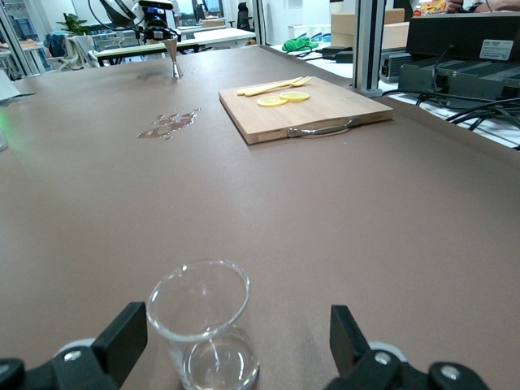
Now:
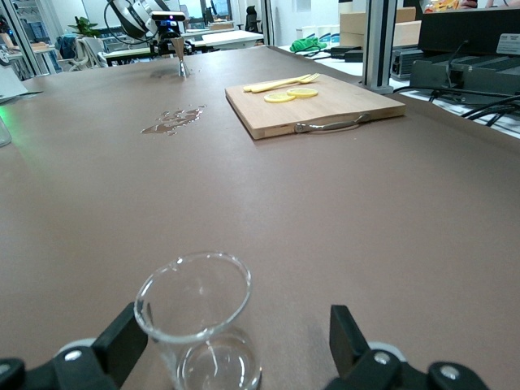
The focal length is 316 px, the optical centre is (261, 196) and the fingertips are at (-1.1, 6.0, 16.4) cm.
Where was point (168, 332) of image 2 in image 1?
[175, 332]
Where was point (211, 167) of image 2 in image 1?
[207, 173]
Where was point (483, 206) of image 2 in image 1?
[464, 209]
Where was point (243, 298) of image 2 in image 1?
[243, 301]
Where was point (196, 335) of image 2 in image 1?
[201, 335]
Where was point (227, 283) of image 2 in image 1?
[228, 287]
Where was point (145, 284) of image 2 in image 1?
[155, 290]
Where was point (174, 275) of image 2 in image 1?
[179, 280]
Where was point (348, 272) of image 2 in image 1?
[337, 274]
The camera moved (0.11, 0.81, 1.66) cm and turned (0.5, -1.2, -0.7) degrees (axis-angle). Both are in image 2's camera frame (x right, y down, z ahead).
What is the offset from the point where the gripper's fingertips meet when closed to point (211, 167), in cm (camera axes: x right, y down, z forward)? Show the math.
Match in image 1: (207, 173)
Lens distortion: small
Without the rotation = (207, 173) rotated by (-0.5, 1.2, 0.7) degrees = (214, 175)
Disparity in y = 175 - 167 = 8 px, too small to triangulate
Depth by eye ≈ 38.0 cm
Right of the camera = (x - centre x) * depth / focal length = (211 - 261) * 38.0 / 316 = -6.0 cm
Down from the camera = (y - centre y) * depth / focal length = (167 - 196) * 38.0 / 316 = -3.5 cm
Offset = (right, down, depth) - fingertips = (-6.0, -3.5, 38.0) - (-1.1, 6.0, 16.4) = (-4.9, -9.5, 21.6) cm
Between the fingers? no
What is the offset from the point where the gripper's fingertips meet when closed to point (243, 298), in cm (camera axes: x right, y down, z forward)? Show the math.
Match in image 1: (243, 301)
Lens distortion: small
Without the rotation = (243, 301) rotated by (-0.5, 1.2, 0.7) degrees = (248, 304)
Disparity in y = 304 - 298 = 6 px, too small to triangulate
Depth by eye ≈ 19.2 cm
Right of the camera = (x - centre x) * depth / focal length = (243 - 261) * 19.2 / 316 = -1.1 cm
Down from the camera = (y - centre y) * depth / focal length = (298 - 196) * 19.2 / 316 = 6.2 cm
Offset = (right, down, depth) - fingertips = (-1.1, 6.2, 19.2) - (-1.1, 6.0, 16.4) = (0.0, 0.2, 2.8) cm
Between the fingers? no
